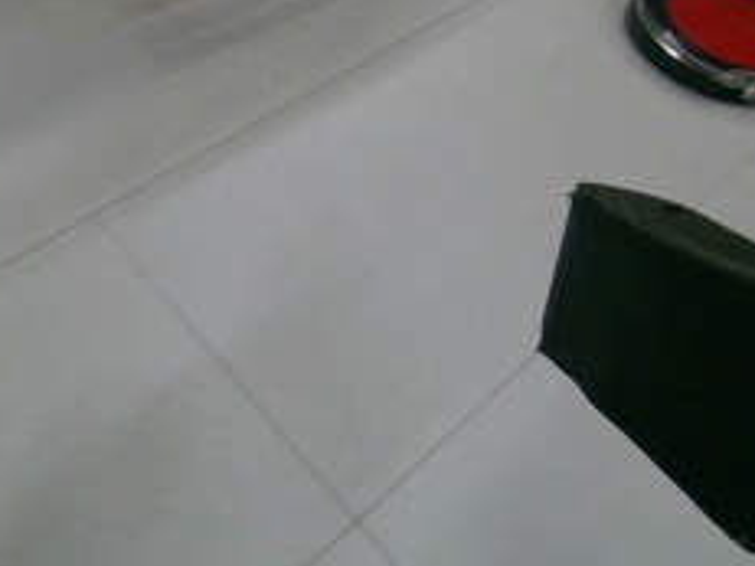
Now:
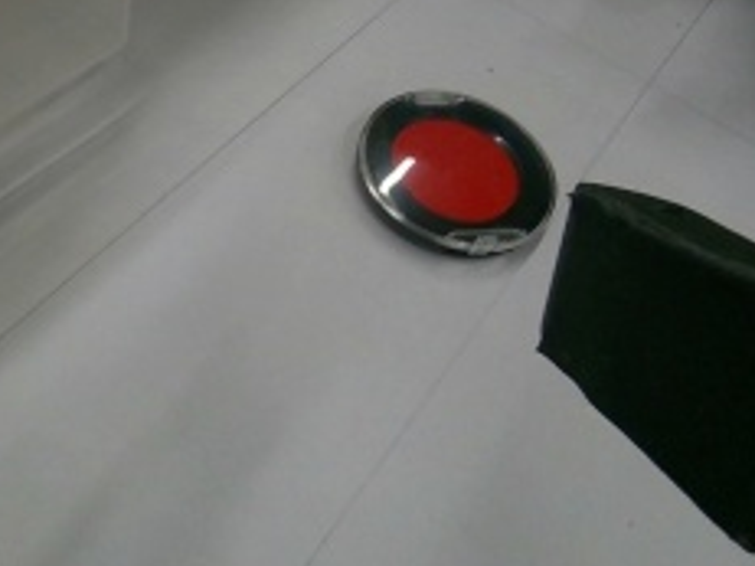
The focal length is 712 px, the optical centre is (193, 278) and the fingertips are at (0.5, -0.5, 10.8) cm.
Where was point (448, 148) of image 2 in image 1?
[723, 8]
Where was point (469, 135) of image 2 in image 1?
[744, 1]
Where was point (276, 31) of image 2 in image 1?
out of view
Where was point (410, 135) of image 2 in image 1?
out of view
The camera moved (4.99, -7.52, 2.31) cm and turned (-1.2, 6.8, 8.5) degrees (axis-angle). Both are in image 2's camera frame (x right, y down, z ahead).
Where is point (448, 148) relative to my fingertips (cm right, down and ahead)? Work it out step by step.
Match in image 1: (723, 8)
Lens distortion: small
Corrected for the turn = (723, 8) rotated by (1.2, -6.8, -8.5) degrees = (564, -54)
Shift in y = -54 - 148 = -202 px
Pixels from centre = -54 - 278 = -332 px
Depth = (focal length * move down - pixels from centre * move ahead) / shift = (712 * (-7.52) - (-332) * 2.31) / (-202) = (-5354.24 - (-766.92)) / (-202) = -4587.32 / (-202) = 22.7 cm
Right of the camera = (x - centre x) * depth / focal length = (448 - 193) * 22.7 / 712 = 8.1 cm
Down from the camera = (y - centre y) * depth / focal length = (148 - 278) * 22.7 / 712 = -4.1 cm
From the fingertips = (right, down, depth) - fingertips = (8.1, -4.1, 22.7) - (0.5, -0.5, 10.8) = (7.6, -3.6, 11.9) cm
Is that point where the fingertips would close? no
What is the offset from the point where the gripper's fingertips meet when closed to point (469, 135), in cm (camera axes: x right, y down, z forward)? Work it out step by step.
Match in image 1: (744, 1)
Lens distortion: small
Corrected for the turn = (744, 1) rotated by (1.2, -6.8, -8.5) degrees = (581, -62)
Shift in y = -62 - 135 = -197 px
Pixels from centre = -62 - 278 = -340 px
Depth = (focal length * move down - pixels from centre * move ahead) / shift = (712 * (-7.52) - (-340) * 2.31) / (-197) = (-5354.24 - (-785.4)) / (-197) = -4568.84 / (-197) = 23.2 cm
Right of the camera = (x - centre x) * depth / focal length = (469 - 193) * 23.2 / 712 = 9.0 cm
Down from the camera = (y - centre y) * depth / focal length = (135 - 278) * 23.2 / 712 = -4.7 cm
From the fingertips = (right, down, depth) - fingertips = (9.0, -4.7, 23.2) - (0.5, -0.5, 10.8) = (8.5, -4.2, 12.4) cm
Is that point where the fingertips would close? no
